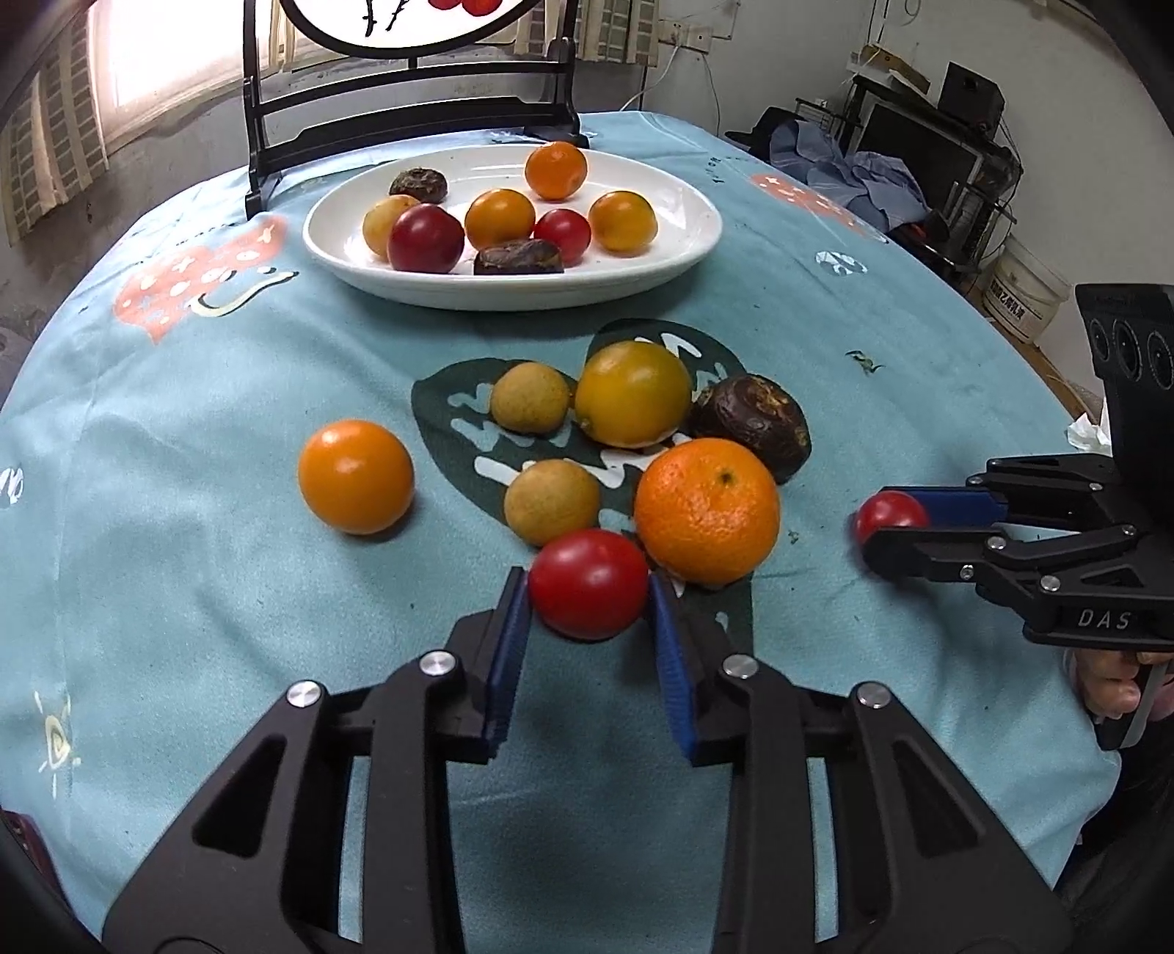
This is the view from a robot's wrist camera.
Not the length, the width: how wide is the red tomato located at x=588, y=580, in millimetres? 31mm
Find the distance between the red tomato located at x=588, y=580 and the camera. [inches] 4.2in
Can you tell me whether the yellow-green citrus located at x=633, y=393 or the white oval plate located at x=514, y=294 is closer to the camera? The yellow-green citrus
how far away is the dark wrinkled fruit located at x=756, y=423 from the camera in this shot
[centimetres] 15.0cm
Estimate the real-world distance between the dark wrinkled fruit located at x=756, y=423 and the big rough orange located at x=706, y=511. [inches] 2.0in
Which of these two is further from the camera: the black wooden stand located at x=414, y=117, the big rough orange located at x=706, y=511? The black wooden stand
